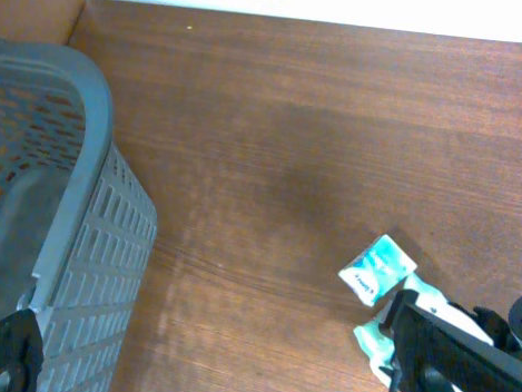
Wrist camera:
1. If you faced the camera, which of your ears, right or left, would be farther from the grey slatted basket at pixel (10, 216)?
left
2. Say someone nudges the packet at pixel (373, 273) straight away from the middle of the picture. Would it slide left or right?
right
